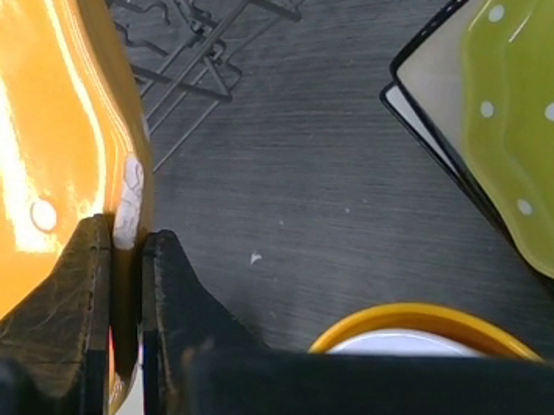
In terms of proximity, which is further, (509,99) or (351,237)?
(351,237)

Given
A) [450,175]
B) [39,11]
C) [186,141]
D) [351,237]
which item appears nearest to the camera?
[39,11]

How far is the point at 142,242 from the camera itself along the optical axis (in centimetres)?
12.3

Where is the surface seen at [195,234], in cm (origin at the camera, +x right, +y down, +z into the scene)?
(-5.7, 1.8, 46.3)

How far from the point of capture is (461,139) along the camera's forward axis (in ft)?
1.085

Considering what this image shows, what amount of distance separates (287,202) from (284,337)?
8.1 centimetres

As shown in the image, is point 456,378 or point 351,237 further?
point 351,237

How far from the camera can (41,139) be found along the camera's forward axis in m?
0.150

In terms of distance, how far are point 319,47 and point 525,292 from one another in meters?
0.179

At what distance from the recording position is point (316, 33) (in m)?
0.422

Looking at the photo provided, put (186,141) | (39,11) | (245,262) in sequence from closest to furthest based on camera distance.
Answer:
(39,11), (245,262), (186,141)

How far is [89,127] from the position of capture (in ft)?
0.453

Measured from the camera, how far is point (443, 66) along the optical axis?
1.111 ft

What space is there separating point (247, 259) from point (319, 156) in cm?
8.1

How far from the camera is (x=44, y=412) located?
0.042m

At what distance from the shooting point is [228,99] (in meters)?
0.444

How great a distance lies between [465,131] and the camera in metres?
0.311

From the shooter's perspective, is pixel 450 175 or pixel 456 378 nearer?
pixel 456 378

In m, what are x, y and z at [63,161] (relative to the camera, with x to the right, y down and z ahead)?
(-0.049, -0.010, 0.149)

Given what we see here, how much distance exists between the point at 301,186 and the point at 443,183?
3.37 inches

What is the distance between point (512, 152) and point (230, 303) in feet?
0.668

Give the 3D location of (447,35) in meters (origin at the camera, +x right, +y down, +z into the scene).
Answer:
(0.080, -0.083, 0.340)

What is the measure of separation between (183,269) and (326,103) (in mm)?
313
